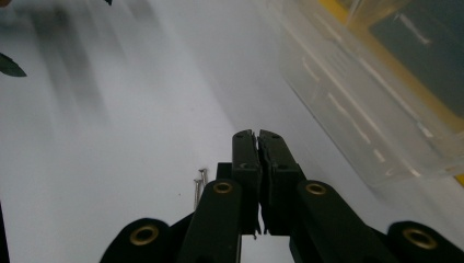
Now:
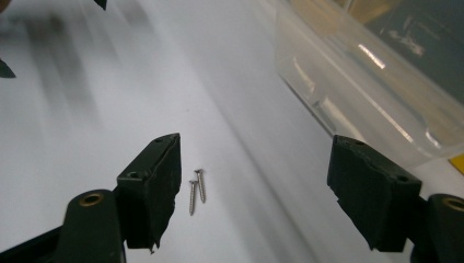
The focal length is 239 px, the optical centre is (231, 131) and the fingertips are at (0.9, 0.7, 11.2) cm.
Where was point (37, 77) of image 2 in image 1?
[45, 71]
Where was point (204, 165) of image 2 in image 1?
[207, 165]
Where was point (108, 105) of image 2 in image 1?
[115, 102]
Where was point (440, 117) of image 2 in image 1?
[437, 125]
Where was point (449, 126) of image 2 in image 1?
[446, 135]
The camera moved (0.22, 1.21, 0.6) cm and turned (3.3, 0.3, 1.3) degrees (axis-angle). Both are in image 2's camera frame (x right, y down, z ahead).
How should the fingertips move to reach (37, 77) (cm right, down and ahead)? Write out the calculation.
Same point in image 1: (45, 71)
Lens distortion: small, but the shift is too small to rely on once the turn is undone
Depth ≈ 23.5 cm
Right of the camera ≈ -19.3 cm
Down from the camera ≈ -5.4 cm
From the fingertips = (right, down, depth) - fingertips = (-19.3, -5.4, 23.5) - (0.9, 0.7, 11.2) = (-20.2, -6.1, 12.3) cm
Is that point where the fingertips would close? no
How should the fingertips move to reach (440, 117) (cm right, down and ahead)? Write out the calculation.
Same point in image 1: (437, 125)
Lens distortion: small
Without the rotation = (437, 125) rotated by (-3.3, -0.3, -1.3) degrees = (435, 134)
Shift in y = 134 - 117 = 17 px
Pixels from centre = 134 - 131 = 3 px
Depth = (focal length * move down - pixels from centre * move ahead) / shift = (239 * 1.21 - 3 * 0.6) / 17 = (289.19 - 1.8) / 17 = 287.39 / 17 = 16.9 cm
Right of the camera ≈ 15.0 cm
Down from the camera ≈ -1.0 cm
From the fingertips = (right, down, depth) - fingertips = (15.0, -1.0, 16.9) - (0.9, 0.7, 11.2) = (14.1, -1.7, 5.7) cm
Is that point where the fingertips would close? no
